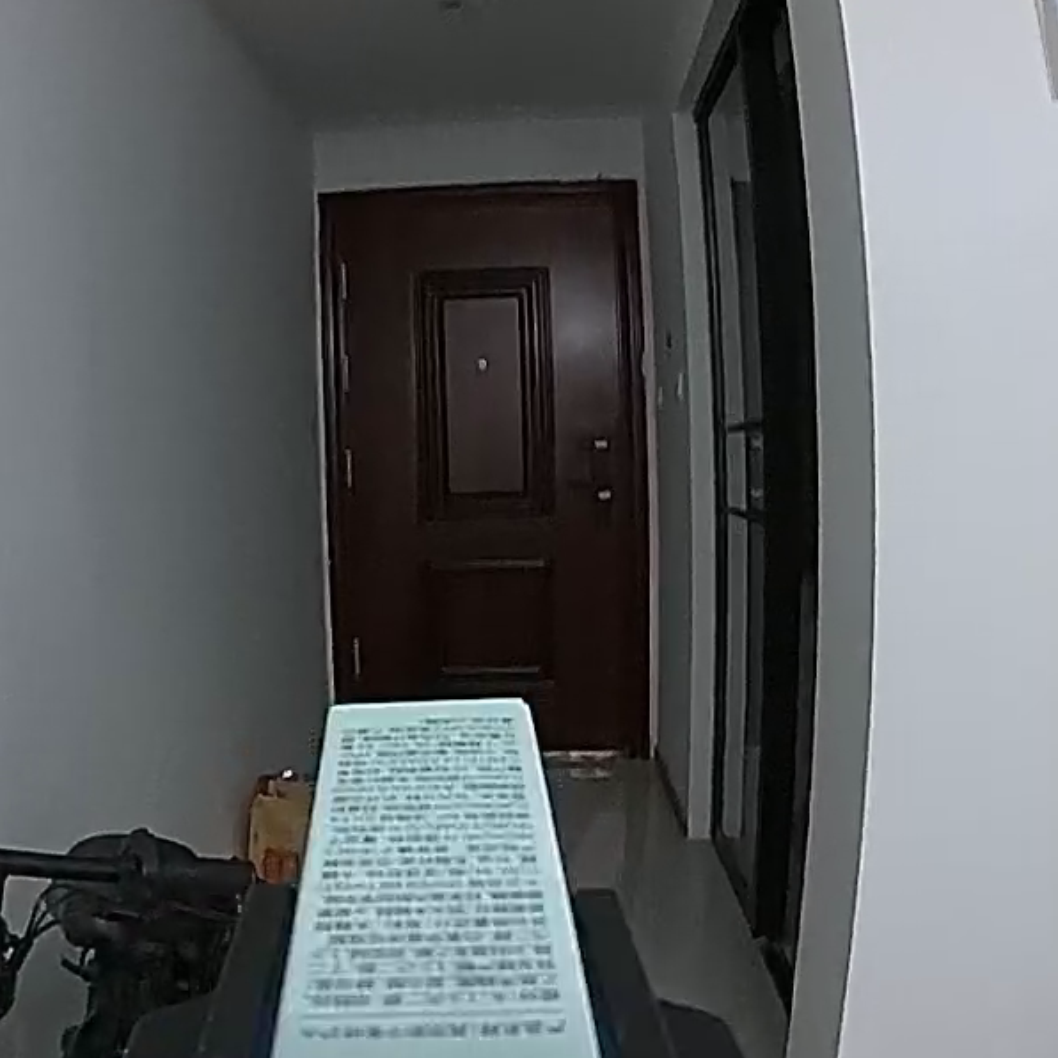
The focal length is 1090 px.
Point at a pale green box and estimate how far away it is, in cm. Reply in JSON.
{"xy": [437, 1014], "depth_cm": 9.0}
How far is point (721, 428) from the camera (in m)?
2.95
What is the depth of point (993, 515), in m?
1.30
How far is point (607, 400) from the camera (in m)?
3.95
